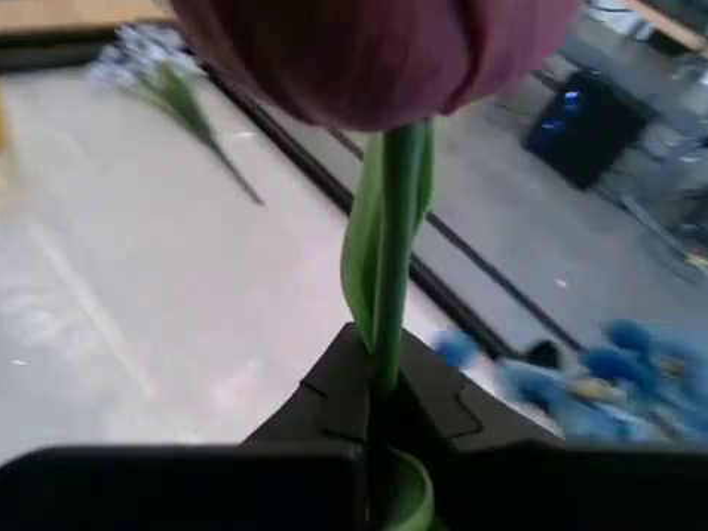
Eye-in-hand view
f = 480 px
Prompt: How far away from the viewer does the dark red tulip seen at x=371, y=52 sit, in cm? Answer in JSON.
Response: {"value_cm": 5.6}

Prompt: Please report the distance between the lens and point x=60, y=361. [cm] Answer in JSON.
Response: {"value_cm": 38.5}

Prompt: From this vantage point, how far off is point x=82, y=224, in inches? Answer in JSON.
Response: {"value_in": 18.7}

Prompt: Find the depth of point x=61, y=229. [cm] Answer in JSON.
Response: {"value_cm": 46.3}

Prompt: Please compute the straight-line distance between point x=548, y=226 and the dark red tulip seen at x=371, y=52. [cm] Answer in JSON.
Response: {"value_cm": 249.2}

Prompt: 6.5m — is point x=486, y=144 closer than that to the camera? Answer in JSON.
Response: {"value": true}

